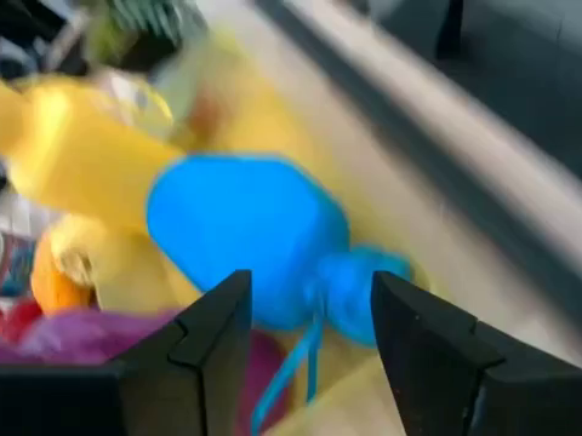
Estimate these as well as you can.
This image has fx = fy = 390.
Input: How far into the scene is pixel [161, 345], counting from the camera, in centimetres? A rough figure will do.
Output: 6 cm
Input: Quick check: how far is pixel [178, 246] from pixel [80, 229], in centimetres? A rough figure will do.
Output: 16 cm
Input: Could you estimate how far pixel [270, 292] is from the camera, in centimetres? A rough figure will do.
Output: 19 cm
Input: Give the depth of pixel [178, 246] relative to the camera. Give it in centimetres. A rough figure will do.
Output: 22 cm
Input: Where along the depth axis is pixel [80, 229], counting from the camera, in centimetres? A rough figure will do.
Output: 33 cm
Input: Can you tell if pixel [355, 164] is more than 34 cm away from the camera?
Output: No
